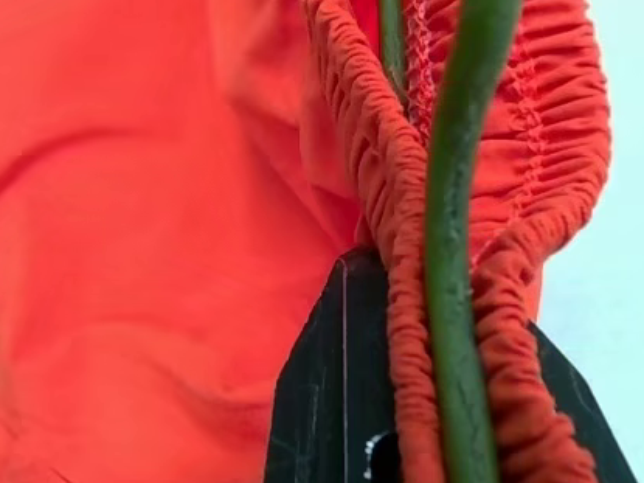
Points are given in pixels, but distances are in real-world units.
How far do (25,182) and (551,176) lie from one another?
0.162m

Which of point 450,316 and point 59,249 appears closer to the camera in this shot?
point 450,316

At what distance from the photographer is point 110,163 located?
185mm

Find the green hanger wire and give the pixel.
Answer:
(472,90)

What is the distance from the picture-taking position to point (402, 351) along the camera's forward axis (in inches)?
2.53

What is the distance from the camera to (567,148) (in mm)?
88

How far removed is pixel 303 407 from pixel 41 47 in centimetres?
17.6

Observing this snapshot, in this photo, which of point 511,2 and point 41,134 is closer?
point 511,2

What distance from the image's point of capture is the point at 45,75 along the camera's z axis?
19.4 cm

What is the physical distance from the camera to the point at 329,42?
3.61 inches

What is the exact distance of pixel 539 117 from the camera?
89mm

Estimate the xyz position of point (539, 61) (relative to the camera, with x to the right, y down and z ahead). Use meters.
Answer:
(0.033, -0.028, 0.091)

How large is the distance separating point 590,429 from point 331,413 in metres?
0.026

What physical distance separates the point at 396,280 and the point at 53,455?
0.140 meters

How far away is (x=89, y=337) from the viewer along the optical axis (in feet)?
0.572

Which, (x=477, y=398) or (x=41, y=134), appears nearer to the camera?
(x=477, y=398)

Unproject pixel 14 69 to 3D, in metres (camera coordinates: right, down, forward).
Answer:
(-0.097, -0.054, 0.197)

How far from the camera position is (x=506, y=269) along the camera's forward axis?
0.219 ft
